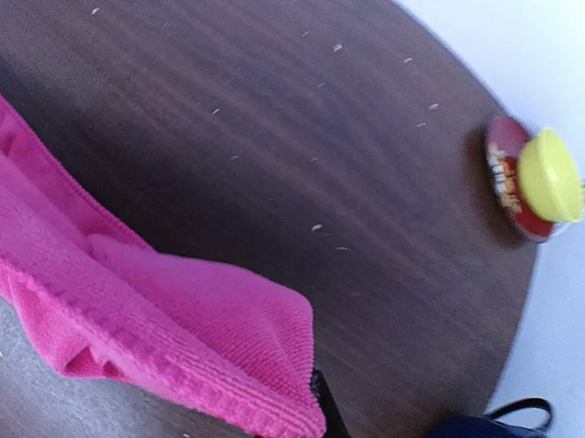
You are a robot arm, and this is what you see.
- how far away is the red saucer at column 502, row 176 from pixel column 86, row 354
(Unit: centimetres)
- 37.7 centimetres
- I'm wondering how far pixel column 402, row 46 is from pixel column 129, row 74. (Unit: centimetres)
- 27.2 centimetres
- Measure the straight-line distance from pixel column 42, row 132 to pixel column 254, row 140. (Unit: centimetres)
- 15.5 centimetres
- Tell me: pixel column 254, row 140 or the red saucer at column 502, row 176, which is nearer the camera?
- pixel column 254, row 140
